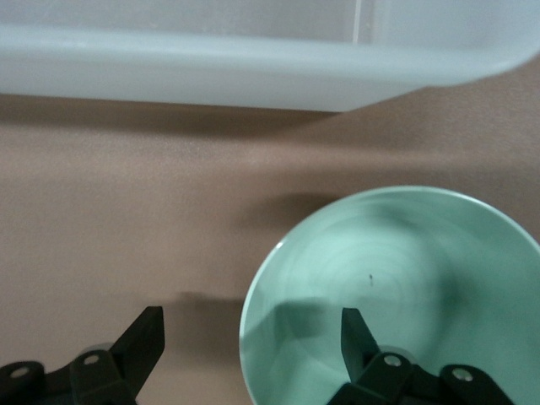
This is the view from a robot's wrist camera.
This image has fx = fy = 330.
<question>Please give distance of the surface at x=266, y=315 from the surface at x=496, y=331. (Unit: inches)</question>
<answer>4.0 in</answer>
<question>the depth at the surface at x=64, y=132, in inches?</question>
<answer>6.2 in</answer>
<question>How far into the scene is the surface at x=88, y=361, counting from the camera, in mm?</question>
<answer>105 mm</answer>
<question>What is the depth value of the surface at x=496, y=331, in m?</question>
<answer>0.141 m</answer>
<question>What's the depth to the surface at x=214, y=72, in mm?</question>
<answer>65 mm</answer>
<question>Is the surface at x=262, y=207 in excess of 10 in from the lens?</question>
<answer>no</answer>
